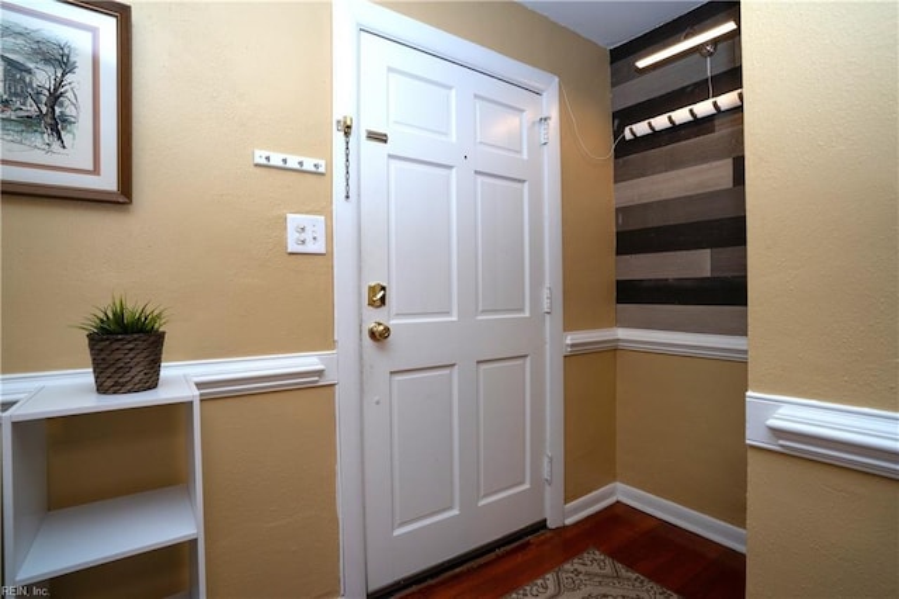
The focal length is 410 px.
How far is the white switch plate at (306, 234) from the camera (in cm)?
137.0
